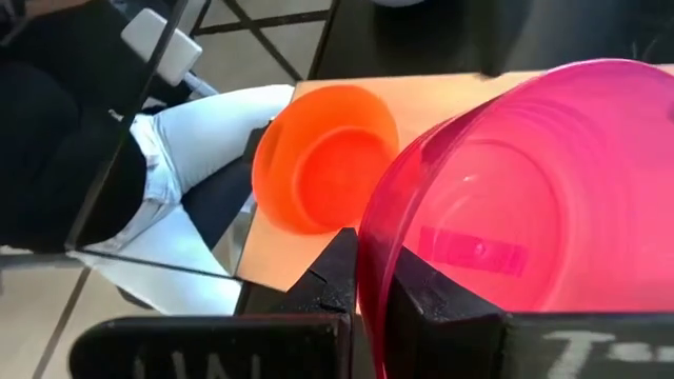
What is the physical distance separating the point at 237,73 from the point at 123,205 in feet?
3.846

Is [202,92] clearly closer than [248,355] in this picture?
No

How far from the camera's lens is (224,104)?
82.3 centimetres

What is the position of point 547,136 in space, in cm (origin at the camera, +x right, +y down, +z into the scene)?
(7.7, -1.9, 12.5)

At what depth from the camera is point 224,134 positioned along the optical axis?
0.805 meters

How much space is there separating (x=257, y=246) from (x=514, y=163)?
221 millimetres

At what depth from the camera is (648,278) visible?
127mm

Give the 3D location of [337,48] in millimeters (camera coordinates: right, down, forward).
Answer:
(1, -158, 389)

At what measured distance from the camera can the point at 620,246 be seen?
13.1 cm

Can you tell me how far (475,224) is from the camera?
135 mm

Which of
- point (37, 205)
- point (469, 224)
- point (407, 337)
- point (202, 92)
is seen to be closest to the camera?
point (407, 337)

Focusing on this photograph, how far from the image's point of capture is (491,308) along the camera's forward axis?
0.061m

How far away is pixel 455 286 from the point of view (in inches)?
2.71

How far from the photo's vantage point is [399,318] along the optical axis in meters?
0.071

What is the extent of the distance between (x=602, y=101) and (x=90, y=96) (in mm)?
818

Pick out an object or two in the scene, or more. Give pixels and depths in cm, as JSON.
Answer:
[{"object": "orange-red bowl", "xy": [320, 158], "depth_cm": 29.6}]

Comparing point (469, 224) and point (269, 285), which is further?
point (269, 285)

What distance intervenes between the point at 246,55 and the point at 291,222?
5.319 ft
